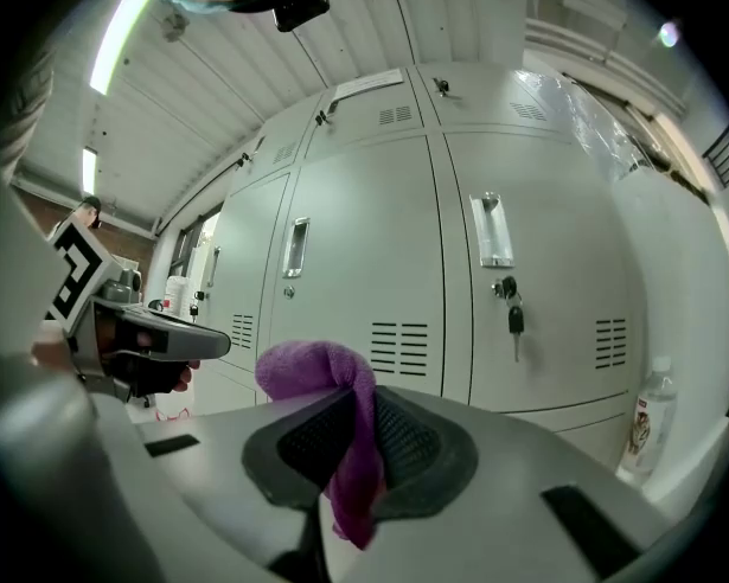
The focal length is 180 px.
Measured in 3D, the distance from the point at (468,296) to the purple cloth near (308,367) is seven inches.
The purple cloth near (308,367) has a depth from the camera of four inches.
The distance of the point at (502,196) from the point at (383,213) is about six inches.
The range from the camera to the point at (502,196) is seven inches.
